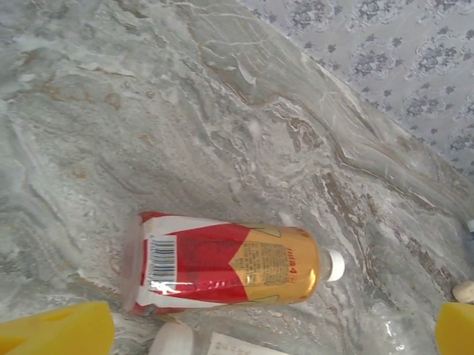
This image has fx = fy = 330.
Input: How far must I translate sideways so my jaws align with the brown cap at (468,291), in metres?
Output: 0.261 metres to the right
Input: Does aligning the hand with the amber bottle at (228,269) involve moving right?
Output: No
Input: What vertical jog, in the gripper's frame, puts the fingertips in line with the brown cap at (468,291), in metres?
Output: 0.224 metres down
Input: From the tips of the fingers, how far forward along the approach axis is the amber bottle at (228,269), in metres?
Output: 0.104 metres
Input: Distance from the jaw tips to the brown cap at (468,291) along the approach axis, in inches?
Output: 10.5 inches
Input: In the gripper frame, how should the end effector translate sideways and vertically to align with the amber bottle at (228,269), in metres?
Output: 0.029 metres to the left; 0.062 metres down
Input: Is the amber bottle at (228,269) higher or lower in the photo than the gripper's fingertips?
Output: Higher
